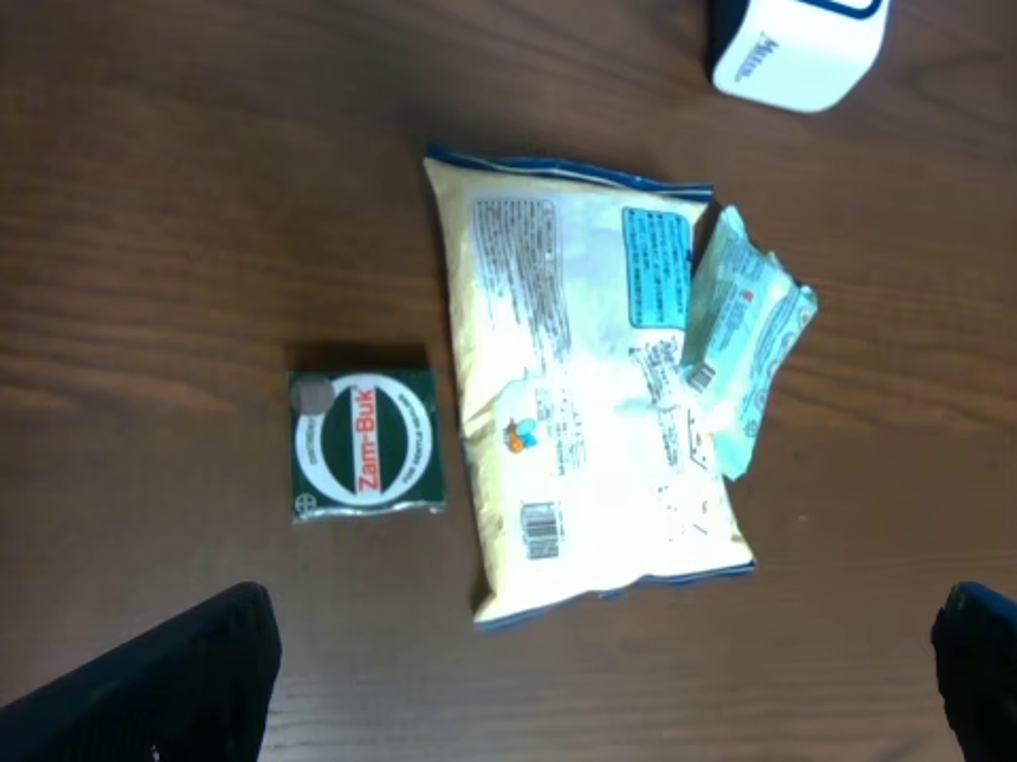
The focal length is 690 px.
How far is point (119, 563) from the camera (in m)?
0.28
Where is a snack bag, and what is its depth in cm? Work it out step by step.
Location: (567, 234)
Opposite edges: (566, 162), (614, 588)
Size in pixels = sqrt((614 - 566)^2 + (588 - 162)^2) = 429 px
Physical size ≈ 19.4 cm
Distance = focal length * physical size / size in pixels = 690 * 19.4 / 429 = 31.2 cm
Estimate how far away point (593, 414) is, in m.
0.31
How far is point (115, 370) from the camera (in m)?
0.29
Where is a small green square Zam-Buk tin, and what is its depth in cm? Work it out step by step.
Location: (366, 412)
Opposite edges: (292, 446), (439, 444)
Size in pixels = sqrt((439 - 292)^2 + (446 - 444)^2) = 147 px
Physical size ≈ 5.9 cm
Distance = focal length * physical size / size in pixels = 690 * 5.9 / 147 = 27.7 cm
